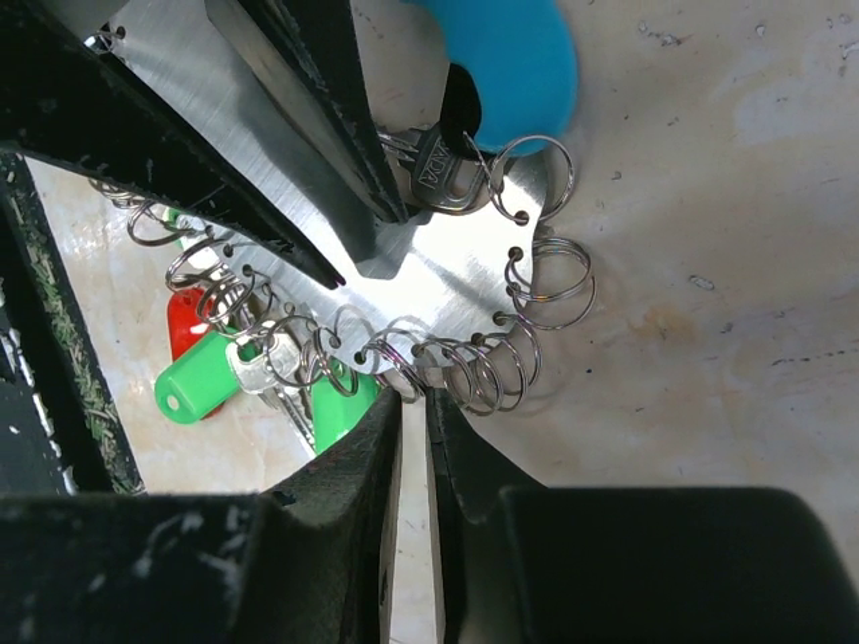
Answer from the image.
**Question:** If this photo were flipped vertically, would the green tag near (x=197, y=381) appear on the right or left side of the gripper?
**Answer:** Left

**Question:** With columns numbered from the left edge, is the column shift that would bring the green tag near (x=197, y=381) to the centre positive or negative?
**Answer:** Positive

